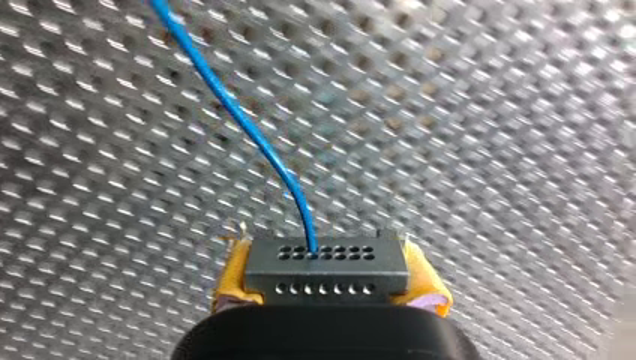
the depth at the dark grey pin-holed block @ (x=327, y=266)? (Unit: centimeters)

Depth: 11.2 centimeters.

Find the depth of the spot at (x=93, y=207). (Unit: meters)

0.275 meters.

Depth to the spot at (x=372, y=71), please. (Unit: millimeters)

I'd estimate 247 millimeters.

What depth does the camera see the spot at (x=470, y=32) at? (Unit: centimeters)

Roughly 24.0 centimeters from the viewpoint.

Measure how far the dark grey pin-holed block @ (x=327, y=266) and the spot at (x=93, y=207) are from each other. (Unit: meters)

~0.214 meters

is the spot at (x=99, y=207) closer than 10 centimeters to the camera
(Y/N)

N

